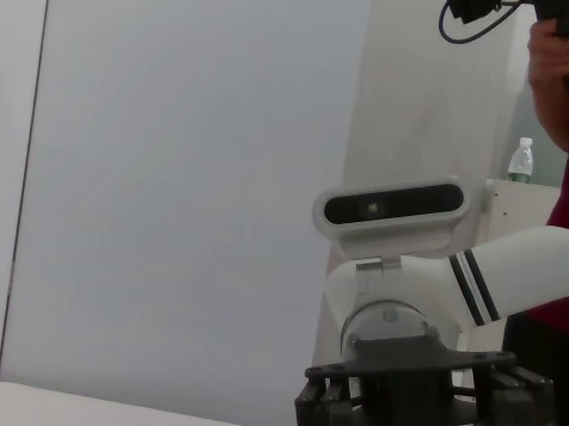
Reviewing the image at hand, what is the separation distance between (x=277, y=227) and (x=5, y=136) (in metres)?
0.34

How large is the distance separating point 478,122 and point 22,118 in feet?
4.75

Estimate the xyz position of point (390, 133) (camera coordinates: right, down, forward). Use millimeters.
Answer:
(292, -222, 2024)

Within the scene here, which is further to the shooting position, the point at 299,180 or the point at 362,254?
the point at 299,180

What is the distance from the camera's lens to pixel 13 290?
90.7 cm

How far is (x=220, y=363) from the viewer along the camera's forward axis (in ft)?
3.00

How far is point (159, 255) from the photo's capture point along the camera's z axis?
0.91 meters

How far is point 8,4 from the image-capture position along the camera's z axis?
0.80 m

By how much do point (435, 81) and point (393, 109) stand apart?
13.7 centimetres

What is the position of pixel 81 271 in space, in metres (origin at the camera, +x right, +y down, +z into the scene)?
(-0.253, 0.073, 0.907)

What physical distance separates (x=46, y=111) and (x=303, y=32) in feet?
1.09

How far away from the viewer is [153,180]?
904 mm

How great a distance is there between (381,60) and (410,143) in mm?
244

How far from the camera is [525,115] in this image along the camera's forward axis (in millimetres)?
2332

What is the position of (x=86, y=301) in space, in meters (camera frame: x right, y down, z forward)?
(-0.248, 0.111, 0.909)

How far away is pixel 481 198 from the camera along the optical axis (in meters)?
2.07

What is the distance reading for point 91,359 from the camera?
91.2cm

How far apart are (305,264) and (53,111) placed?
1.200 ft

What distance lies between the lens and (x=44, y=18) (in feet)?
2.94

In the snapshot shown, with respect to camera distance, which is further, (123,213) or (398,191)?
(123,213)

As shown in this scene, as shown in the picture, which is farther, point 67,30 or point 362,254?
point 67,30
